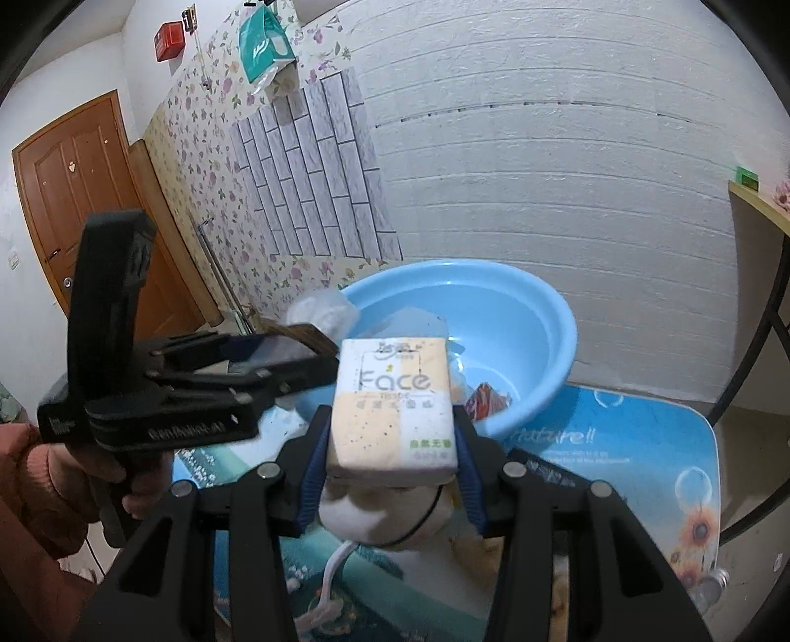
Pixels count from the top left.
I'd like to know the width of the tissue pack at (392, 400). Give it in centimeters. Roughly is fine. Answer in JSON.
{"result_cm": 4}

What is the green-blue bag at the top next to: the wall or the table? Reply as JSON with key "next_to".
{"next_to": "wall"}

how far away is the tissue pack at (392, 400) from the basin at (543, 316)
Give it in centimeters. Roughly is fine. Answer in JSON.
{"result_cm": 20}

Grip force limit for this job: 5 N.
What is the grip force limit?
The grip force limit is 5 N.

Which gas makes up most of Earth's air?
Nitrogen makes up most of Earth's air.

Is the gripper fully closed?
No, its jaws are apart, with an item held between them.

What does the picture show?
A room with a cluttered table, a wooden door and a white brick-patterned wall, seen from behind a black gripper, with another handheld black device at the left.

